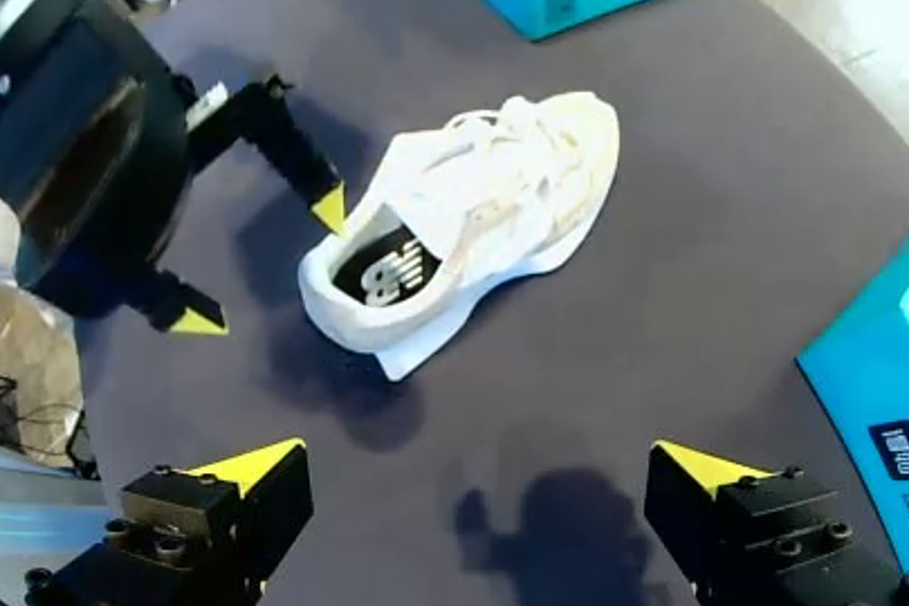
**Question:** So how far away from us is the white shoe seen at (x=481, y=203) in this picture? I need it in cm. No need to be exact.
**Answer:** 30

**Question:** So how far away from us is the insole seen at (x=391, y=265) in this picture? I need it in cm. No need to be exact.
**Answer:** 34

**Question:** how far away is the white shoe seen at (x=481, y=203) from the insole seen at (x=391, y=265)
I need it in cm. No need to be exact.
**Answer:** 8

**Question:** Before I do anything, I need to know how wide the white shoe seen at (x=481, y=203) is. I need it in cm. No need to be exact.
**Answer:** 12

